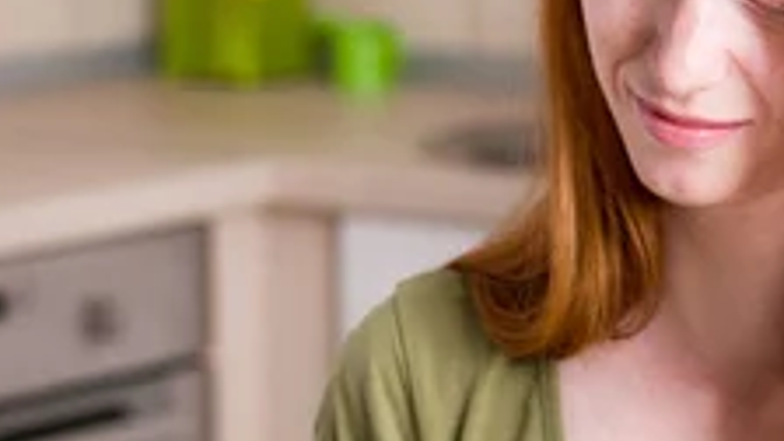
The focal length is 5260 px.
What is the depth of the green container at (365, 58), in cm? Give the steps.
Opposite edges: (319, 49), (404, 49)
Physical size ≈ 7.8 cm
Size in pixels = 404 - 319 = 85 px
Distance from the camera = focal length * physical size / size in pixels = 5260 * 7.8 / 85 = 482.7 cm
